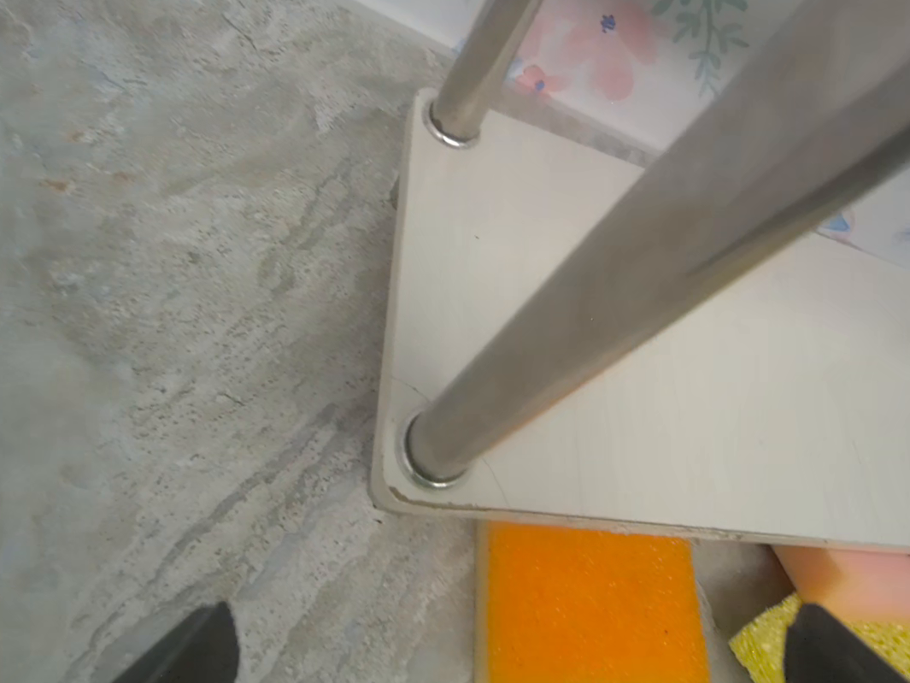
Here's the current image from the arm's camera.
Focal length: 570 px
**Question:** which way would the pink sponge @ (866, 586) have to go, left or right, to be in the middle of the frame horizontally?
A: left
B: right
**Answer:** A

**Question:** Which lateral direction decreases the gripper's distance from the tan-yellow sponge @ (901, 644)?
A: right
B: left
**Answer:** A

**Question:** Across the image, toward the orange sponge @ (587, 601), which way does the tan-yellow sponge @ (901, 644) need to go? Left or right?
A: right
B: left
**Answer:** B

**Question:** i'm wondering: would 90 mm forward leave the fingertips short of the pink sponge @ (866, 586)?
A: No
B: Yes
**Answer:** B

